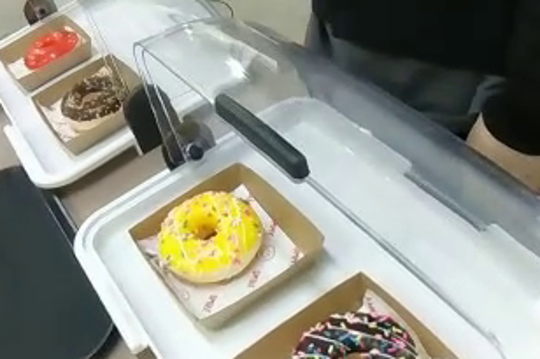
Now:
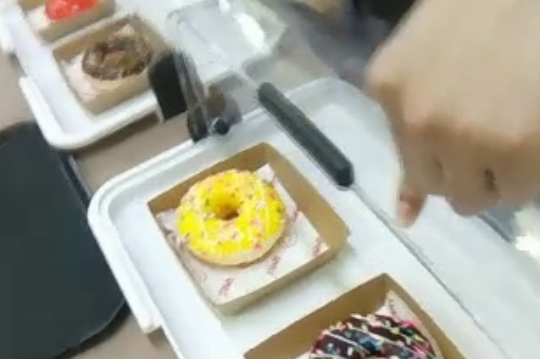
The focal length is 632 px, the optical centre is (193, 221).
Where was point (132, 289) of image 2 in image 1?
[120, 314]
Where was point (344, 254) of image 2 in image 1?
[322, 261]
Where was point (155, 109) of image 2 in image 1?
[133, 143]
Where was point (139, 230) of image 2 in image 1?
[123, 257]
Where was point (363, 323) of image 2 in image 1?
[342, 321]
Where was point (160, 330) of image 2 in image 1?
[148, 349]
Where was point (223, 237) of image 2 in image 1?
[202, 255]
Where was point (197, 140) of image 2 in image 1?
[174, 168]
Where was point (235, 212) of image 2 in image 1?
[213, 231]
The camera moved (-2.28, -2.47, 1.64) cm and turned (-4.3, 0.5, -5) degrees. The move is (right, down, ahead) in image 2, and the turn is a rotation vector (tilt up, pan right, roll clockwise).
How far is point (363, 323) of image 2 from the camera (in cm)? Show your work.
Match in image 1: (342, 321)
Lens distortion: too large to triangulate
Depth ≈ 43.2 cm
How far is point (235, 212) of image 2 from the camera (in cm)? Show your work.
Match in image 1: (213, 231)
Lens distortion: small
With the camera's turn undone = (213, 231) rotated by (4.3, -0.5, 5) degrees = (209, 185)
Shift in y = 185 − 212 = -27 px
Pixels from centre = 185 − 221 = -36 px
Depth = (focal length × move down − pixels from centre × move ahead) ÷ shift = (632 × (-2.47) − (-36) × 1.64) ÷ (-27) = (-1561.04 − (-59.04)) ÷ (-27) = -1502 ÷ (-27) = 55.6 cm
